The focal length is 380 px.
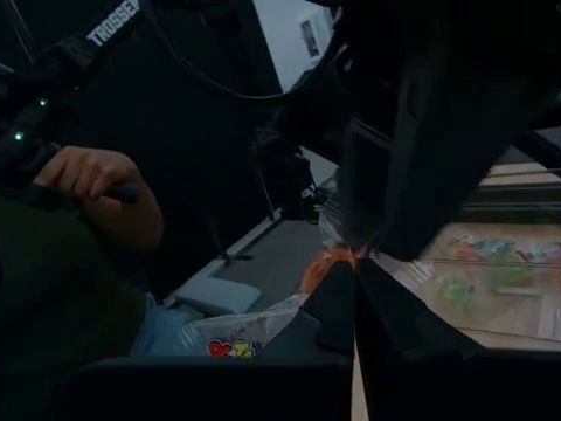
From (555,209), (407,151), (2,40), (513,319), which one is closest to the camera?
(407,151)

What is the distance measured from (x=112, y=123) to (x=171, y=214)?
22.05 inches

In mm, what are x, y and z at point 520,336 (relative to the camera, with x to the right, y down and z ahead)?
(206, 108, 309)

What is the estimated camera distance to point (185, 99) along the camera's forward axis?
2.19 meters

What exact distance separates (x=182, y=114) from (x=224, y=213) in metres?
0.66

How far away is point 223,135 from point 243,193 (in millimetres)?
410

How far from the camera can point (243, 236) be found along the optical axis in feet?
8.61

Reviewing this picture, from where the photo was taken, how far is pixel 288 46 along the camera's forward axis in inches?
154.67

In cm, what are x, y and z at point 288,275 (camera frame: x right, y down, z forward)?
(4.5, 35.1, 206.1)

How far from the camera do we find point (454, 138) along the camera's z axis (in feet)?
0.34

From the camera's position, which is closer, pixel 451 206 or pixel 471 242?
pixel 451 206

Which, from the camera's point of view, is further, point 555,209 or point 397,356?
point 555,209

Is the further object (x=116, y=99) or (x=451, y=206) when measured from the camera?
(x=116, y=99)

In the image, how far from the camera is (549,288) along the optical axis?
33.8cm

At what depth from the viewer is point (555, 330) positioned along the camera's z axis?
30.0 centimetres

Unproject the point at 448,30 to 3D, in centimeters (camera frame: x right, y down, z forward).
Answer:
(4.5, -4.8, 9.8)

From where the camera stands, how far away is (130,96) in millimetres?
1940

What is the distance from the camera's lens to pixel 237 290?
0.93 meters

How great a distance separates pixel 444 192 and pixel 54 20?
1.83 meters

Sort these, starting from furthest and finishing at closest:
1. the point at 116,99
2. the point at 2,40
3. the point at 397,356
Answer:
the point at 116,99, the point at 2,40, the point at 397,356

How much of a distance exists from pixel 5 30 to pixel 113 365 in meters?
1.79

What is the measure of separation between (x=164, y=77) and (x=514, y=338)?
6.938ft

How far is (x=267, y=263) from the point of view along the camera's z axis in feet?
7.44
